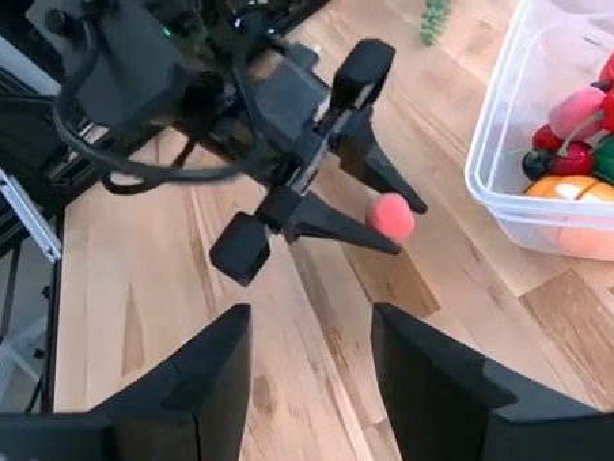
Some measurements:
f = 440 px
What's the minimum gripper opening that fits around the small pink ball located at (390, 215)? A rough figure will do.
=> About 31 mm.
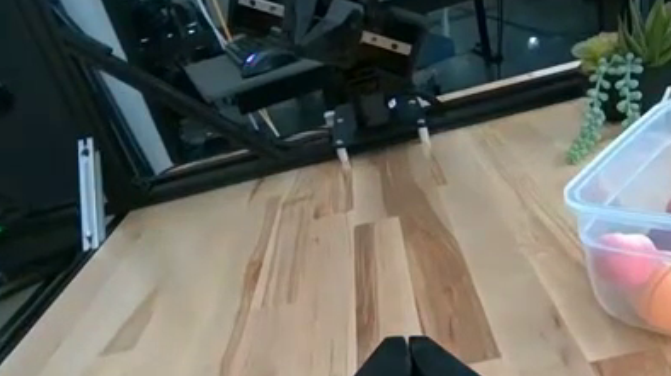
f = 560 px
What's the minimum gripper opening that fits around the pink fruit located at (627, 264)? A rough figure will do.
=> About 33 mm.
